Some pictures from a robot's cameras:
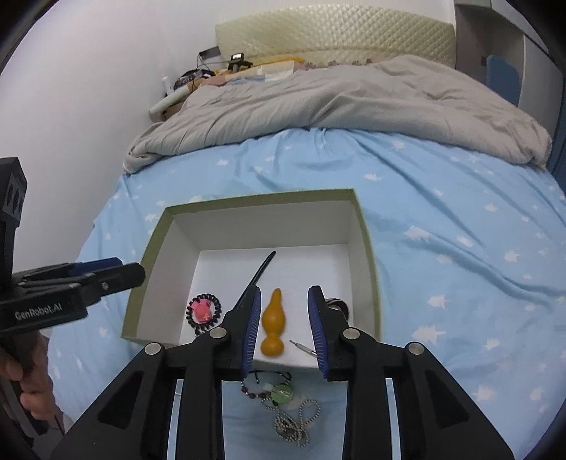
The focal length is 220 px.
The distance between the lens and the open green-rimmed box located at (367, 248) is 7.2 inches.
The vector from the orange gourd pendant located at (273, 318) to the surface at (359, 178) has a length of 11.3 inches.
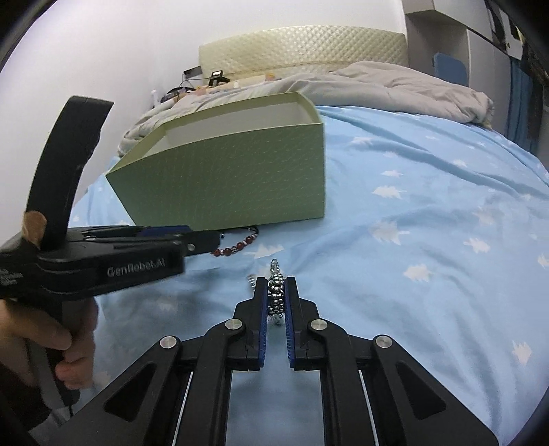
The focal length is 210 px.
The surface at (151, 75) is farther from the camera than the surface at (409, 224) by 40.1 inches.
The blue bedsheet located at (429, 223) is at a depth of 7.4 inches.
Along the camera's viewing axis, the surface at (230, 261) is 8.2 inches out.
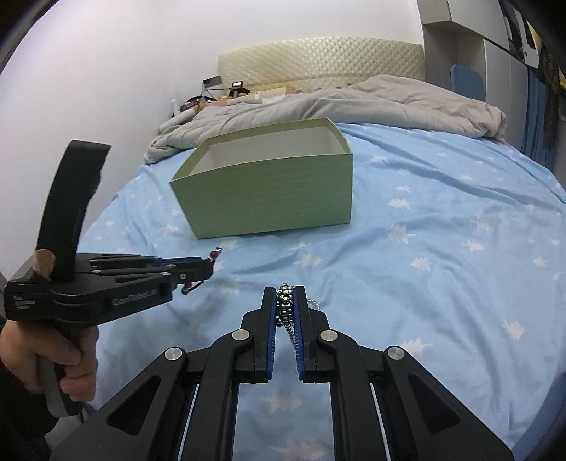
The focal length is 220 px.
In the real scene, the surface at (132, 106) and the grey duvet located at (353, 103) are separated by 53.6 inches, point to point.
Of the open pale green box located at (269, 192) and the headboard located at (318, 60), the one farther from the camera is the headboard.
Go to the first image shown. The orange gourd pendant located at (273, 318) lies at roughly 9.5 inches from the camera.
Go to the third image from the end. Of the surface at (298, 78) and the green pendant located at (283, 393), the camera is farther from the surface at (298, 78).
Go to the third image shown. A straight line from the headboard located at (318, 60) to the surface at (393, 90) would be 31.8 inches long.
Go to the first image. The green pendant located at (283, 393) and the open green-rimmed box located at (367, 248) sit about 7.1 inches from each other.
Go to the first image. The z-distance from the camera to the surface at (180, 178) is 19.8 inches.
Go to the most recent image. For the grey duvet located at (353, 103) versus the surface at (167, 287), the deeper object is the grey duvet located at (353, 103).
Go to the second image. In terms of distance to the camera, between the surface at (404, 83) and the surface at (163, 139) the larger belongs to the surface at (404, 83).
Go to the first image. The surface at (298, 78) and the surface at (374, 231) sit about 32.2 inches from each other.
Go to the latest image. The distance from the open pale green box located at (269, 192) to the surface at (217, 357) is 8.9 inches.
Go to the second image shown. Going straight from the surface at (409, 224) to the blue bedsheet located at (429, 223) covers 1.1 inches.
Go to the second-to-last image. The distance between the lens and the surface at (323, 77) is 23.6 inches.
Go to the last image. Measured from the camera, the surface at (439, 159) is 16.0 inches away.
